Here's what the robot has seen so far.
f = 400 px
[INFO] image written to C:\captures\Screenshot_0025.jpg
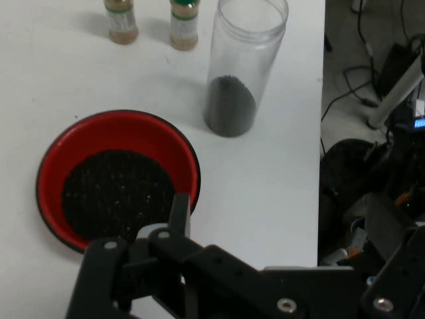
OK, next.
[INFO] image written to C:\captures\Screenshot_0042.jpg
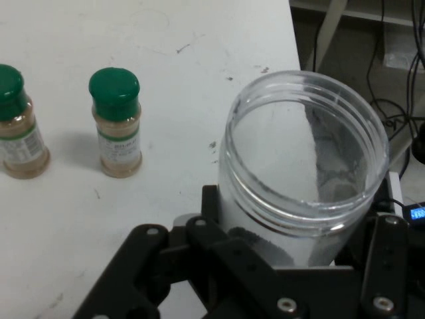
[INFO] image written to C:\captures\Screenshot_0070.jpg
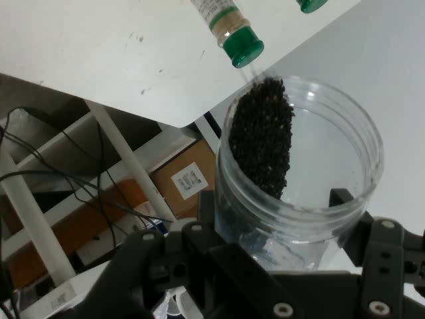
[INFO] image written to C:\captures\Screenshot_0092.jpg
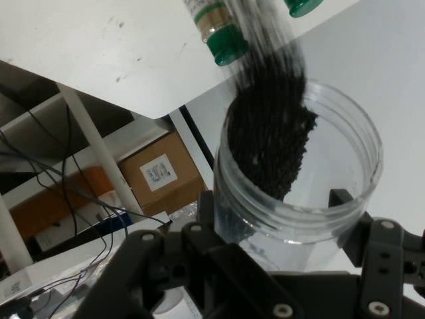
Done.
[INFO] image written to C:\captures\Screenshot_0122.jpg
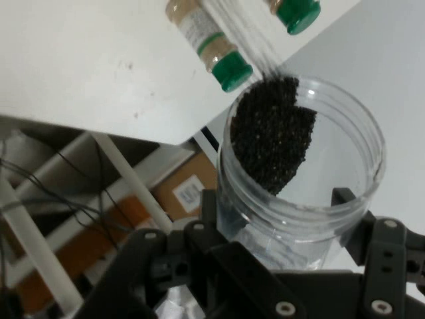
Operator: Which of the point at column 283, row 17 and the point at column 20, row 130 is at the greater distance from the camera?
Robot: the point at column 20, row 130
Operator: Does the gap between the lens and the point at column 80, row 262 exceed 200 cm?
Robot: no
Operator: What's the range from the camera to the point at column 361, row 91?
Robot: 89.4 cm
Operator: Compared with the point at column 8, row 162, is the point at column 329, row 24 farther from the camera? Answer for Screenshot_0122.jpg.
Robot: no
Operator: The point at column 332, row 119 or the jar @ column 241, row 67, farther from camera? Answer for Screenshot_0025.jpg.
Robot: the point at column 332, row 119
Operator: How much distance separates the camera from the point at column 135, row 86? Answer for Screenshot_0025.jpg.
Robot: 51.0 cm
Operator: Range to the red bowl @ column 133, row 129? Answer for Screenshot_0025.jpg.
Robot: 43.3 cm
